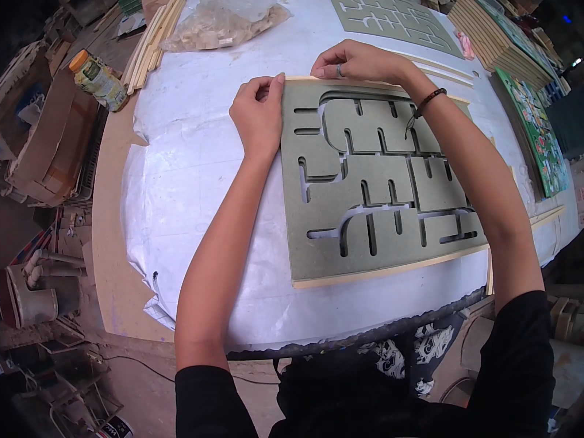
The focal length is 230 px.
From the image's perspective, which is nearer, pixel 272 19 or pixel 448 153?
pixel 448 153

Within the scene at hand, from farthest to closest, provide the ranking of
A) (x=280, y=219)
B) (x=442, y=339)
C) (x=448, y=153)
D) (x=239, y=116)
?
(x=442, y=339), (x=280, y=219), (x=239, y=116), (x=448, y=153)

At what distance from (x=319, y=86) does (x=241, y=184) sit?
19.9 cm

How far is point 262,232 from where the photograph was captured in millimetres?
311

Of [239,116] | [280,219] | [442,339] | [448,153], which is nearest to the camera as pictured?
[448,153]

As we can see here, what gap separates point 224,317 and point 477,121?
637 mm

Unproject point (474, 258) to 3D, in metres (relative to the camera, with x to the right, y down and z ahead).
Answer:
(0.346, 0.078, 0.317)

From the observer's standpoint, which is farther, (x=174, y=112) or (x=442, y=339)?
(x=442, y=339)

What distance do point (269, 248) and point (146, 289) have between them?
8.18 inches

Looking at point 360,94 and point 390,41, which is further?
point 390,41

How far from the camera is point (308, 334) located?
0.291 m

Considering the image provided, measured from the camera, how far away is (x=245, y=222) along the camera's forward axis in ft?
0.885

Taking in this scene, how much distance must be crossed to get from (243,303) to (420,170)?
1.088 feet

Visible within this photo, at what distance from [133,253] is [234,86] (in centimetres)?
32.1

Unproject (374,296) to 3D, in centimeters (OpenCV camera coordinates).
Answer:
(12.3, 11.7, 30.9)

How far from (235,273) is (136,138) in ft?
0.983

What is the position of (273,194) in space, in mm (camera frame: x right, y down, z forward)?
(-26, -35, 318)

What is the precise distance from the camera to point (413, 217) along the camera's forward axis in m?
0.290

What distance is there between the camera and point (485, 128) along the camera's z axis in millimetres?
356

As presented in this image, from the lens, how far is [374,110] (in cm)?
31.6

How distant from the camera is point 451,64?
0.368 meters

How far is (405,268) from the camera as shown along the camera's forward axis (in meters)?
0.269

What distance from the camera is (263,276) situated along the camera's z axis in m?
0.302
